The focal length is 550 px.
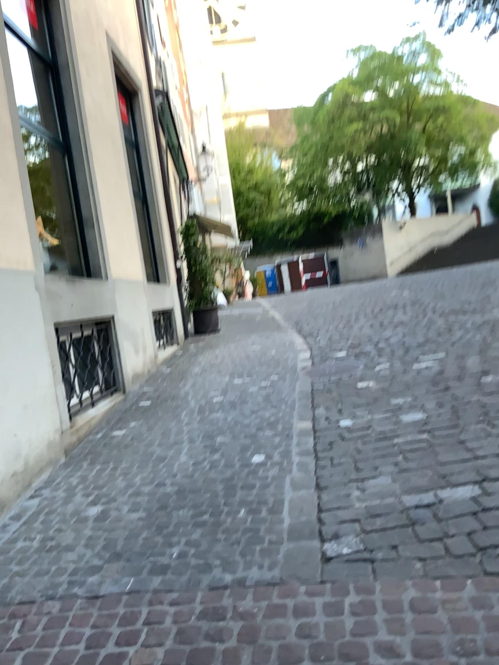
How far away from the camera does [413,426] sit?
12.1 feet

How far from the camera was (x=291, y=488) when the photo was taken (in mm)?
3049

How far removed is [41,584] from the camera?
245cm

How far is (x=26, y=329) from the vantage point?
3.79 meters

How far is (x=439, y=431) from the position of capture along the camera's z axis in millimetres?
3531

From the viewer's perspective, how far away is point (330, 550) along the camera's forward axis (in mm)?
2377

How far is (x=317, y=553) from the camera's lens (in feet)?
7.80

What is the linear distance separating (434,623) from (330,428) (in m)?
2.10

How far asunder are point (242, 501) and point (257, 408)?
69.8 inches

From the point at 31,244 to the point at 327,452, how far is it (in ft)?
8.33

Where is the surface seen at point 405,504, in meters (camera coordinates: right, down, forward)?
(0.76, 0.87, 2.67)

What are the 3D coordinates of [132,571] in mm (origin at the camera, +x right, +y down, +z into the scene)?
(-513, 1092, 2443)

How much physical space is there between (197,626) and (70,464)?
7.37 feet

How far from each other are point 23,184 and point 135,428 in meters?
2.12

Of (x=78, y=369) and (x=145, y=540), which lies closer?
(x=145, y=540)

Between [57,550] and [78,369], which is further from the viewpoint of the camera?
[78,369]

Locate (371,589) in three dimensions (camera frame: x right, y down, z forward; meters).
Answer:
(0.46, 0.99, 2.06)

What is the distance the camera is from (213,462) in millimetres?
3611

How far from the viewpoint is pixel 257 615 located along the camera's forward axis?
203cm

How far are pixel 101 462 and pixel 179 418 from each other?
38.0 inches
